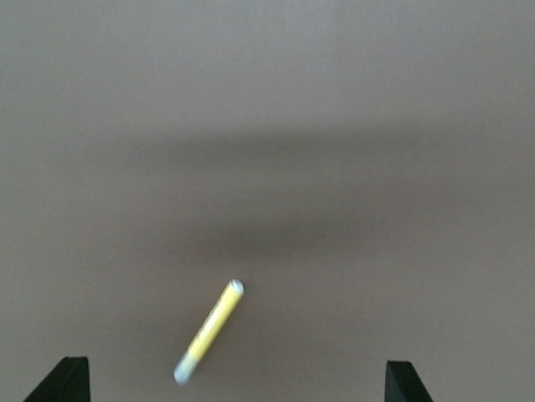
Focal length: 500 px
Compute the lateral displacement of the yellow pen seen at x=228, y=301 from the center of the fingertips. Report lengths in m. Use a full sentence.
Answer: In the left-right direction, the yellow pen seen at x=228, y=301 is displaced from the claw by 0.034 meters left.
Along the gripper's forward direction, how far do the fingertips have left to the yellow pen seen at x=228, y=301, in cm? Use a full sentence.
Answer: To be level with the yellow pen seen at x=228, y=301, the gripper must still advance 34.4 centimeters.
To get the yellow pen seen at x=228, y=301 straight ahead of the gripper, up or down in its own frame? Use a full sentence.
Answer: For pointing at the yellow pen seen at x=228, y=301, the required vertical shift in the gripper's frame is down.
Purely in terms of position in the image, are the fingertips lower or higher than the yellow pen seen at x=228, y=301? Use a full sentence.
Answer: In the image, the fingertips appear lower than the yellow pen seen at x=228, y=301.
